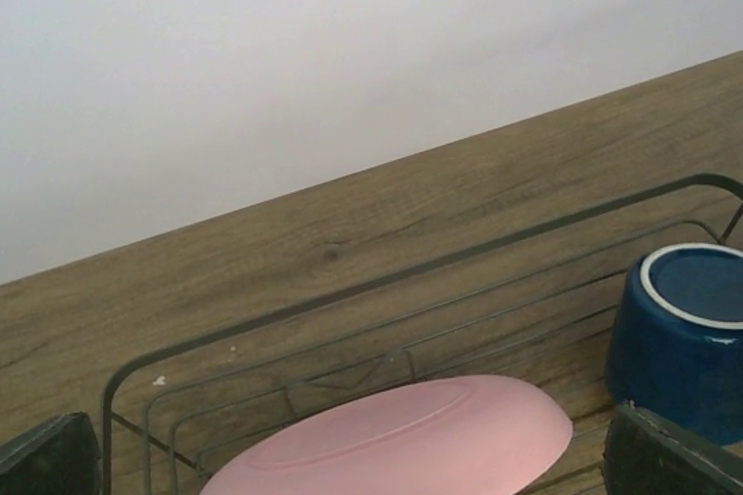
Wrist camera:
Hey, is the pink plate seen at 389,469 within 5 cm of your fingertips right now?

No.

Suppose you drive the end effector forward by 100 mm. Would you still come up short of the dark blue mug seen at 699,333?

Yes.

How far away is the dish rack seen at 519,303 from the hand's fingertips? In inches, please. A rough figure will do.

~14 in.

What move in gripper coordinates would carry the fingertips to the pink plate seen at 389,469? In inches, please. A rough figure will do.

Right by 1 in; down by 4 in; forward by 3 in.

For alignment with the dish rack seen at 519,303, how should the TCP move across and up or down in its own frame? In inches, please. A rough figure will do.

Right by 5 in; down by 6 in.

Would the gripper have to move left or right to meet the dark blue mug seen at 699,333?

Right.

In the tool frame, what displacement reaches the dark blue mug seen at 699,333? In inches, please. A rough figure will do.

Right by 7 in; down by 3 in; forward by 6 in.

